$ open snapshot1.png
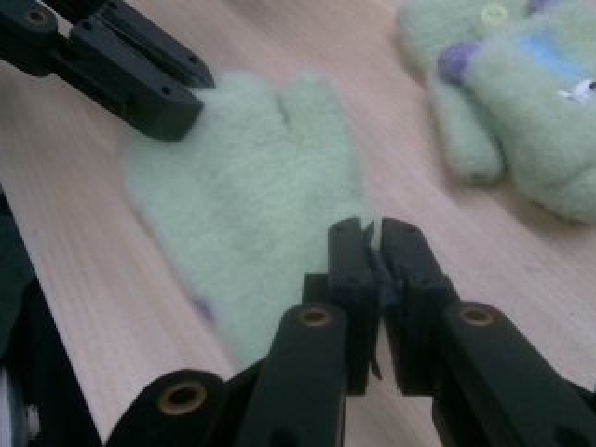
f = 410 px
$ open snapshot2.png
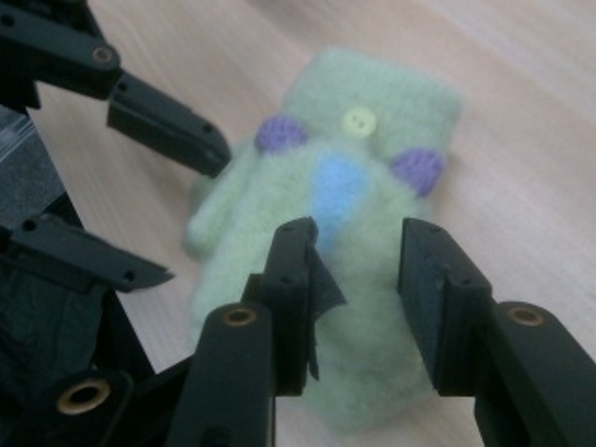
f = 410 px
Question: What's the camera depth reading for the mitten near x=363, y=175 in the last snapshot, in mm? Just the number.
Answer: 118

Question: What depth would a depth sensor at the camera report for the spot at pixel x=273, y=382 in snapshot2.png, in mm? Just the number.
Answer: 60

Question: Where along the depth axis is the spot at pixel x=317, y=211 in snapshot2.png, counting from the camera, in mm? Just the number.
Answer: 117

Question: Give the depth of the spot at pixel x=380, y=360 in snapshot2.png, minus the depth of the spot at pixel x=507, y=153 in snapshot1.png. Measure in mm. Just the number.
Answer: -20

